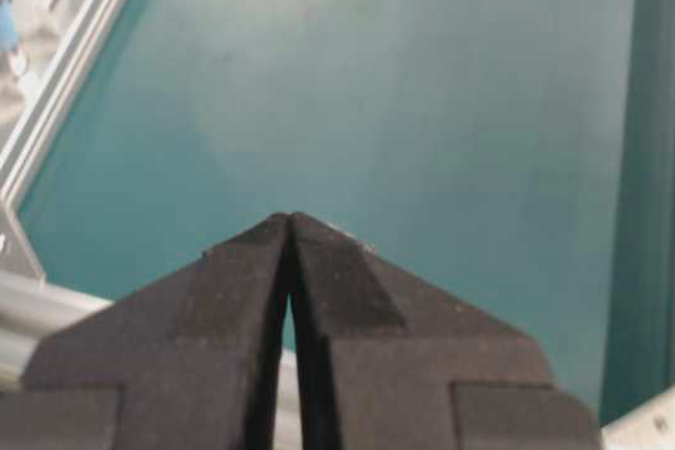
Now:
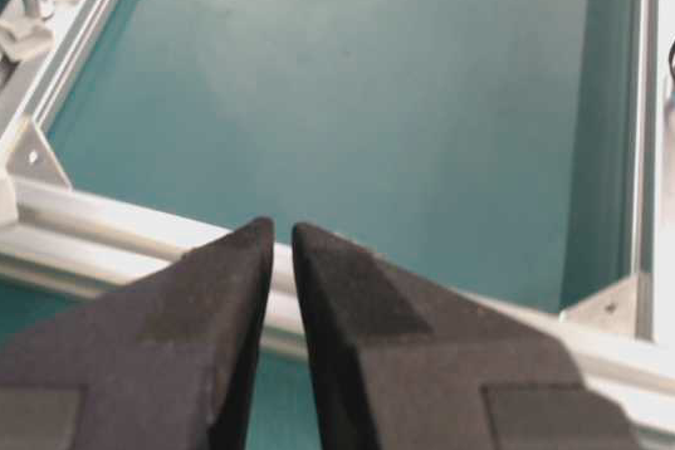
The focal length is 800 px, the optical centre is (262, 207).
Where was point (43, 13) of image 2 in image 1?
[14, 70]
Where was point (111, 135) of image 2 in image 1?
[93, 205]
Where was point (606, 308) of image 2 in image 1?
[655, 424]
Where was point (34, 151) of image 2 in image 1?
[2, 236]
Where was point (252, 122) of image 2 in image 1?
[251, 189]
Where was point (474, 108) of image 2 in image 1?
[503, 170]
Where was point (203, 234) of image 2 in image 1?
hidden
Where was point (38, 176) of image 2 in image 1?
[6, 267]
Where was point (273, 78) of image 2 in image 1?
[276, 136]
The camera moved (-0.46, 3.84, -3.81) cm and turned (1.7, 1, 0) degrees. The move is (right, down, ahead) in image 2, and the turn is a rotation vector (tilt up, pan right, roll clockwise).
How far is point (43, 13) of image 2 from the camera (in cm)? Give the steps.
Match in image 1: (14, 70)
Lens distortion: small
Without the rotation = (14, 70) rotated by (-1.7, -1, 0) degrees = (0, 94)
Parallax in y = 94 - 13 = 81 px
Pixels from centre = 94 - 207 = -113 px
Depth = (focal length · move down - pixels from centre · move ahead) / parallax = (800 · 3.84 - (-113) · (-3.81)) / 81 = (3072 - 430.53) / 81 = 2641.47 / 81 = 32.6 cm
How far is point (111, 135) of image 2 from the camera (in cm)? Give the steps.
Match in image 1: (93, 205)
Lens distortion: small
Without the rotation = (93, 205) rotated by (-1.7, -1, 0) degrees = (78, 229)
Parallax in y = 229 - 135 = 94 px
Pixels from centre = 229 - 207 = 22 px
Depth = (focal length · move down - pixels from centre · move ahead) / parallax = (800 · 3.84 - 22 · (-3.81)) / 94 = (3072 - (-83.82)) / 94 = 3155.82 / 94 = 33.6 cm
